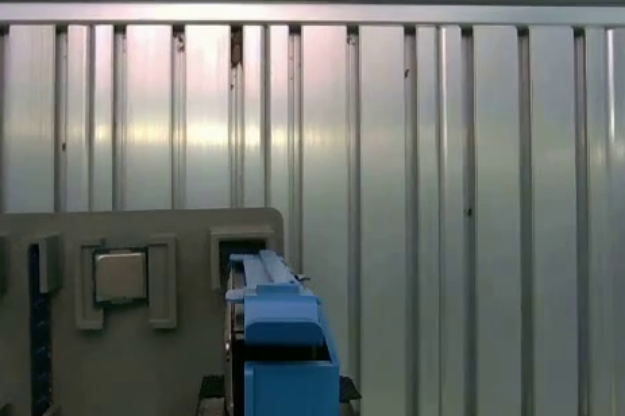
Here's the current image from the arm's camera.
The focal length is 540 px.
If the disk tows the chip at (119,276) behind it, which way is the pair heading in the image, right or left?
Right
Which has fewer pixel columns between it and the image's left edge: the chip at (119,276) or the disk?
The chip
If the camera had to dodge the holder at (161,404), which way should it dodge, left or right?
Right
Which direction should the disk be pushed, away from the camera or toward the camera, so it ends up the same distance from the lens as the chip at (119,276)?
Away from the camera
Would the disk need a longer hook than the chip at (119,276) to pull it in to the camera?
No
